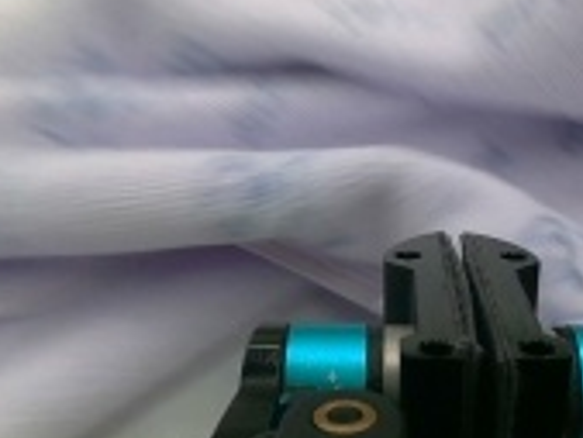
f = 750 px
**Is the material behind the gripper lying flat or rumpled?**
It is rumpled, with several soft folds running across it.

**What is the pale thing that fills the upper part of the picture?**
It is a piece of pale fabric with faint bluish marks.

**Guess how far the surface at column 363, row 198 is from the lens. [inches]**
6.4 inches

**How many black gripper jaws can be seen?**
Two black gripper jaws can be seen.

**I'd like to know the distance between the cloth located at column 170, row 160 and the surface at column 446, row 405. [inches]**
4.5 inches

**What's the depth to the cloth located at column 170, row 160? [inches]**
7.0 inches

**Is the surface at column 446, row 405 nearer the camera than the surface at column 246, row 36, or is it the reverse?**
the surface at column 446, row 405

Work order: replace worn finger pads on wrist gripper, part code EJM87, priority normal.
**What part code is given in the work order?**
The part code is EJM87.

